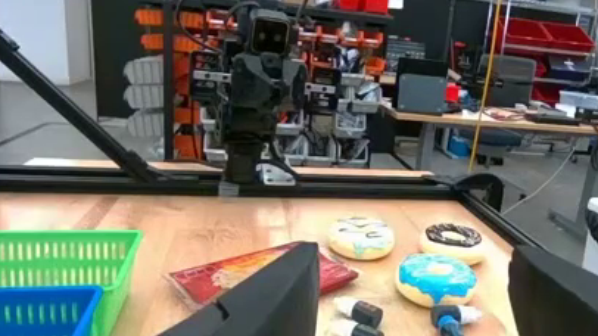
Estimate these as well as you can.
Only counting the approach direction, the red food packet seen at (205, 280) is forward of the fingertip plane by 29.9 cm.
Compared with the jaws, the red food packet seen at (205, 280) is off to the left.
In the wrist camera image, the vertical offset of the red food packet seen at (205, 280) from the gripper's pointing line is 19.6 cm down.
